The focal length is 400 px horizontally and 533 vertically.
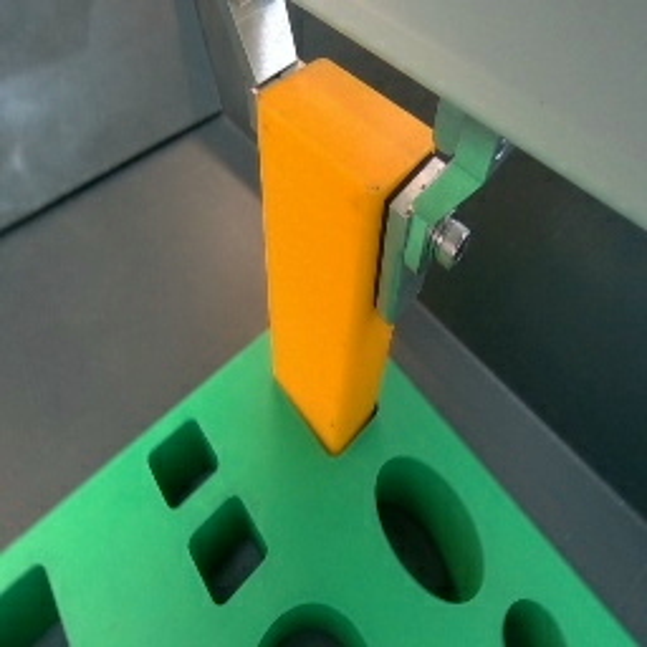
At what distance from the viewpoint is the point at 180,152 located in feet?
1.260

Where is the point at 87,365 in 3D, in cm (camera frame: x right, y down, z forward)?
(-15.7, 2.2, 26.8)

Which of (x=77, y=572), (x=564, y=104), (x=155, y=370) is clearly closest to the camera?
(x=564, y=104)

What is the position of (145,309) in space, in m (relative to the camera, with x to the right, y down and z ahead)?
(-0.127, -0.008, 0.291)

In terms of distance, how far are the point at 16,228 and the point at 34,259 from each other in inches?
1.46

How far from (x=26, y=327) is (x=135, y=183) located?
0.439 feet

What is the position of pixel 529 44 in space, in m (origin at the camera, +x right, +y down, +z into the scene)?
(0.036, -0.035, 0.065)

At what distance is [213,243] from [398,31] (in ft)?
0.873

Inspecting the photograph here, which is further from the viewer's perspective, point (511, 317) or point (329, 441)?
point (511, 317)

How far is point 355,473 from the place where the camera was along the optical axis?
0.184m

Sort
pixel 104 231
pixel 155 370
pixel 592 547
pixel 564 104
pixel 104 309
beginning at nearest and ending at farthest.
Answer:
pixel 564 104, pixel 592 547, pixel 155 370, pixel 104 309, pixel 104 231

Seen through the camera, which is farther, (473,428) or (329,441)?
(473,428)

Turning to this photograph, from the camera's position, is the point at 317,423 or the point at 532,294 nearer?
the point at 317,423

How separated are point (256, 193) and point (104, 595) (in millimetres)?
265

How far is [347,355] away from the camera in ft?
0.474

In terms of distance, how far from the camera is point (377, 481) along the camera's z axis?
19.2 cm

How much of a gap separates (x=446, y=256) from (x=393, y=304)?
2.4 cm

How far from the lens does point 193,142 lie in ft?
1.287

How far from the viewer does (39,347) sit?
0.895ft

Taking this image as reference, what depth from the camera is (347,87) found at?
125 mm

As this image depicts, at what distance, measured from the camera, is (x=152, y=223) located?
335mm

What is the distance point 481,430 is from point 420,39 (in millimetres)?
219

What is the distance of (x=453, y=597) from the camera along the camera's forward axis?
205 millimetres
